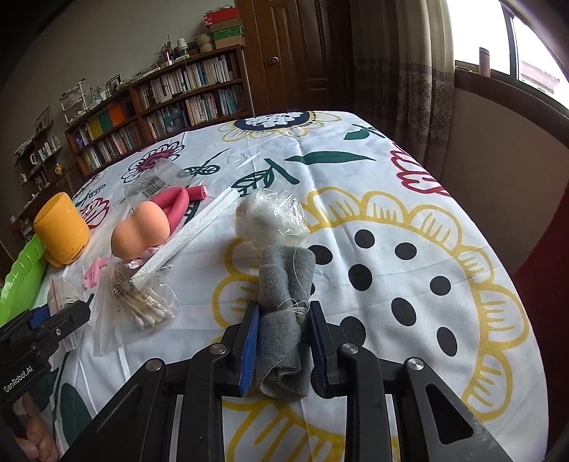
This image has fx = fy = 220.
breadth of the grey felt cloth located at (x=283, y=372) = 2.3 cm.
